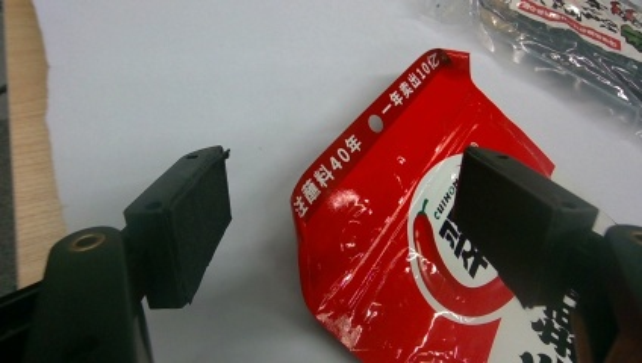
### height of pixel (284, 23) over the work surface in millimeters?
0 mm

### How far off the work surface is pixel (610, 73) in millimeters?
22 mm

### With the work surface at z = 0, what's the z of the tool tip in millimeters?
30 mm

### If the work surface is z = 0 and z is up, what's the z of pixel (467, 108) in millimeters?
15 mm

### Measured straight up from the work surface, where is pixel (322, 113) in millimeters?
0 mm

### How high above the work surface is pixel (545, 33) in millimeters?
20 mm

